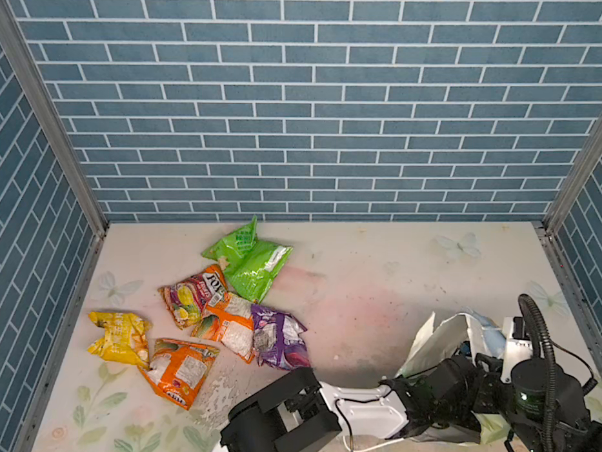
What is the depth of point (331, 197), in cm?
123.3
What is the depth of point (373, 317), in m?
1.07
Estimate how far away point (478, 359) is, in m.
0.74
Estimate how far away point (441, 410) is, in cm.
77.4
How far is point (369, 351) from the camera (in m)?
1.01
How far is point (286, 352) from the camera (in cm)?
95.0
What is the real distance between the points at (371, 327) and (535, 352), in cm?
45.7
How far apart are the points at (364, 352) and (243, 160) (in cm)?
53.2
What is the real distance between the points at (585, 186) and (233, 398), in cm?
96.3
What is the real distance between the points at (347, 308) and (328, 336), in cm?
9.1
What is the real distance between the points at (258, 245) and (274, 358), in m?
0.28
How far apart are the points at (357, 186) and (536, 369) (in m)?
0.73
